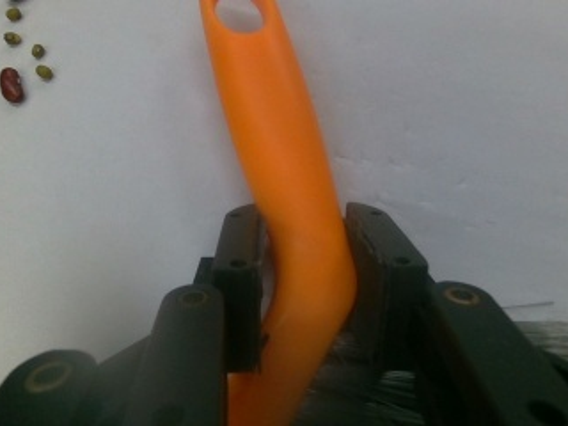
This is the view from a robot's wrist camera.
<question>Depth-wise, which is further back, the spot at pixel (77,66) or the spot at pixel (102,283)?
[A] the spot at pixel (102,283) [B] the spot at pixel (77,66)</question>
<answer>B</answer>
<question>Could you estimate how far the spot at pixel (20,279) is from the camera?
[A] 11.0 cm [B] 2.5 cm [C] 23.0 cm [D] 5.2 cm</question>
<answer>A</answer>
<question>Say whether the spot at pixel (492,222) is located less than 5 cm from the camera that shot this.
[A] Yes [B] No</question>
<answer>B</answer>
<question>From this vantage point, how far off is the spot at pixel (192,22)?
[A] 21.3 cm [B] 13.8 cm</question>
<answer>B</answer>
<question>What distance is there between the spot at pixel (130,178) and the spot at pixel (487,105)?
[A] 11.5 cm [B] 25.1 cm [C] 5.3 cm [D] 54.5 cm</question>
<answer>A</answer>
